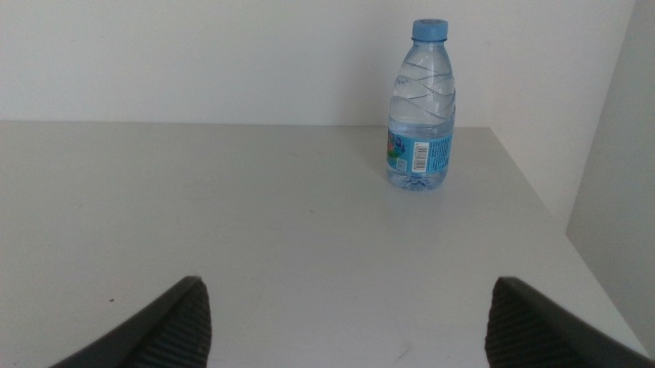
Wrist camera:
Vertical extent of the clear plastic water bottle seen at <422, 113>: 16.5 centimeters
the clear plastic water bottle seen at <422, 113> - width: 6.2 centimeters
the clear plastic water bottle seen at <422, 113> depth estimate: 44.4 centimeters
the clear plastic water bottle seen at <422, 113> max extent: 16.7 centimeters
